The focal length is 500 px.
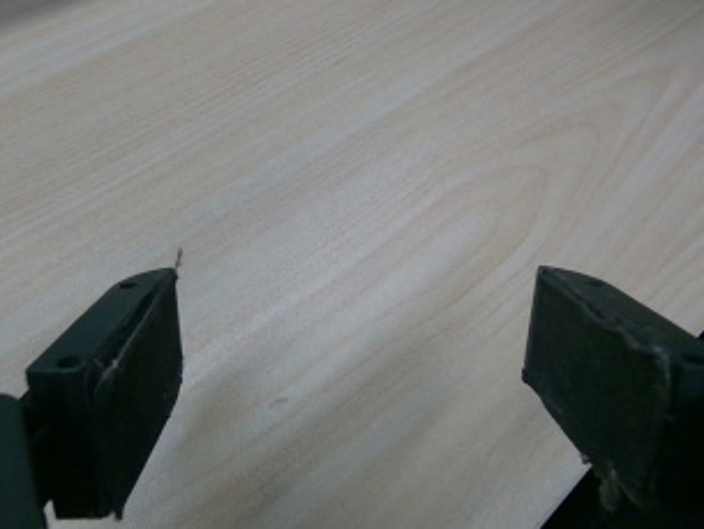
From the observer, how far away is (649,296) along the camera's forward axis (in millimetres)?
148

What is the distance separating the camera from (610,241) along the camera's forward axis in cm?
15.5

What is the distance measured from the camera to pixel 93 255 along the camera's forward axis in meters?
0.130

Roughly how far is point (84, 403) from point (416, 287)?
3.74 inches

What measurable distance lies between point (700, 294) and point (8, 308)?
18.9 cm

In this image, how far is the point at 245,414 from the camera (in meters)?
0.117

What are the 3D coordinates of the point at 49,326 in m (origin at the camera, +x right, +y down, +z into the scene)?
(-0.076, 0.016, 0.120)

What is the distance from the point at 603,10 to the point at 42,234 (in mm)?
224

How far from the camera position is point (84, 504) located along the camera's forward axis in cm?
6.2

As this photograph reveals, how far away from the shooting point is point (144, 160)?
146 mm

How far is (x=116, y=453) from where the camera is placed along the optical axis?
6.5 cm

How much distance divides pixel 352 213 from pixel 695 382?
0.097m

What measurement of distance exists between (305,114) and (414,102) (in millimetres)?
38

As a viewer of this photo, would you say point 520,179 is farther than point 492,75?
No

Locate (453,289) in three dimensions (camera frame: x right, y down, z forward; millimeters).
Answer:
(28, 7, 140)

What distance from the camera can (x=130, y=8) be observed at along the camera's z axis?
0.177m

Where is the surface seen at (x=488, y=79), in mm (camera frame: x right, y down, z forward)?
(48, -66, 182)

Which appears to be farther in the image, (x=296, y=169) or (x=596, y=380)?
(x=296, y=169)

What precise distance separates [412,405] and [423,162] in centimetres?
7.6

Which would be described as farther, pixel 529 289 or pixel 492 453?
pixel 529 289

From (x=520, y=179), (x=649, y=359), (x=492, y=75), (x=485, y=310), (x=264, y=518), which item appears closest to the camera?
(x=649, y=359)

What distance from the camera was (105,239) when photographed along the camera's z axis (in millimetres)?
133

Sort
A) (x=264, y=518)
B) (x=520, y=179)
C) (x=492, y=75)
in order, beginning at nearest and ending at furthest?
(x=264, y=518)
(x=520, y=179)
(x=492, y=75)
